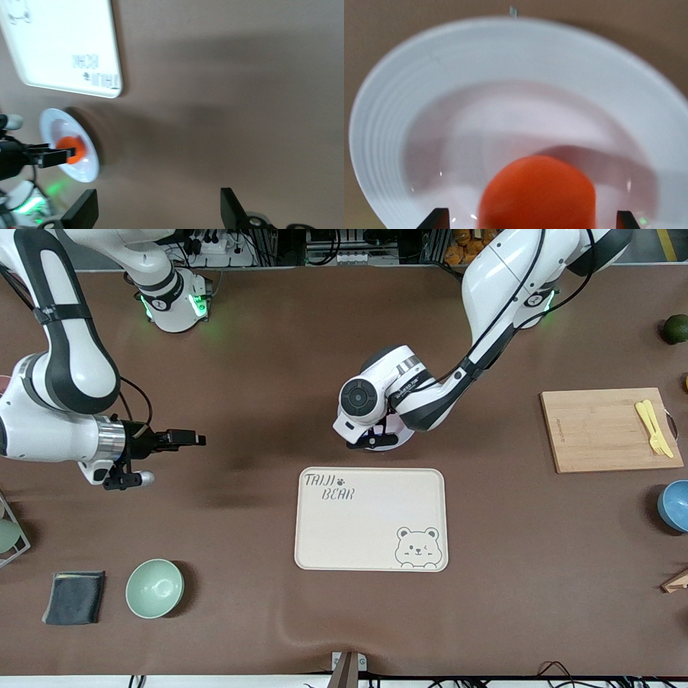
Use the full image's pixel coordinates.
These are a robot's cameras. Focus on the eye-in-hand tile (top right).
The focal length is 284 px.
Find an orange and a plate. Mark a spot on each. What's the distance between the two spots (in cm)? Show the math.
Orange: pixel (537, 215), depth ≈ 15.2 cm
Plate: pixel (410, 98), depth ≈ 15.1 cm
Offset in the image plane ≈ 9.2 cm
Depth offset = 15.2 - 15.1 = 0.1 cm
Straight-line distance = √(offset in the image plane² + depth offset²) = √(9.2² + 0.1²) = 9.2 cm
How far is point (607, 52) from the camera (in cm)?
12.2
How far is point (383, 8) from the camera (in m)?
0.16
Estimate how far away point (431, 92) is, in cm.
14.9
